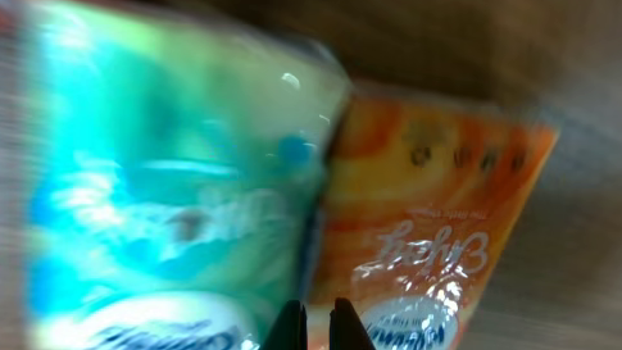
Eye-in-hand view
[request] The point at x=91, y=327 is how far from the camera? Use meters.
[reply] The depth is 0.08m.
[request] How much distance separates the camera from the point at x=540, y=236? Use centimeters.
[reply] Estimated at 15cm.
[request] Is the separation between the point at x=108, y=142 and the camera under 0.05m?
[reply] nope
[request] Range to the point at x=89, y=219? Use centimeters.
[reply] Roughly 7cm.
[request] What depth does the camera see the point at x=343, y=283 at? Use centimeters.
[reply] I'd say 10cm.
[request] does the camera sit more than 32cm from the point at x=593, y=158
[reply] nope
